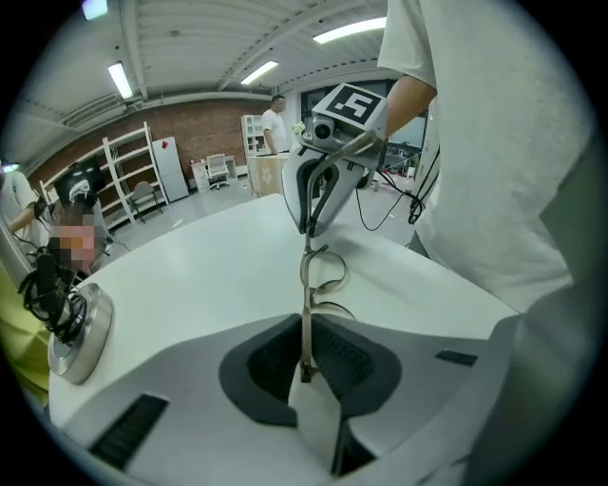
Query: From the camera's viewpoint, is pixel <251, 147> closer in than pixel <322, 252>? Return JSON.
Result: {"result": false}
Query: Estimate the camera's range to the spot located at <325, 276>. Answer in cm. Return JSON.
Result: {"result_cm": 16.8}
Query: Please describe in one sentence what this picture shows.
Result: A fisheye view from a gripper shows a curled metal strip held upright between its jaws and another gripper above a white table, with people, shelves and chairs in the room behind.
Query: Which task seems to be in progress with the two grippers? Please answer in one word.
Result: Handover
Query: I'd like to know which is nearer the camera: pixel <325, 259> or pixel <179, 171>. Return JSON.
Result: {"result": "pixel <325, 259>"}
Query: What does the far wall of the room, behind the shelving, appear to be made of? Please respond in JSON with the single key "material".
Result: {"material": "brick"}
